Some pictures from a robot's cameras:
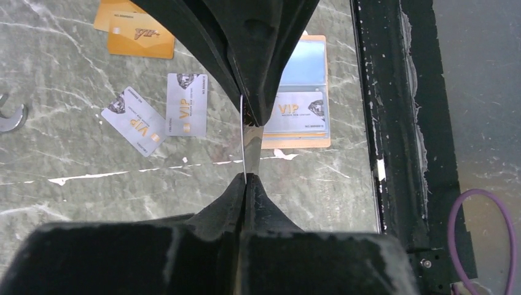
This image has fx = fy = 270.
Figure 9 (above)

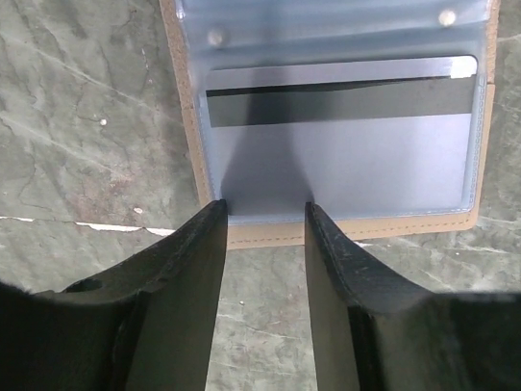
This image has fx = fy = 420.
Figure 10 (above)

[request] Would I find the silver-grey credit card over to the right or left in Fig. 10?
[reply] right
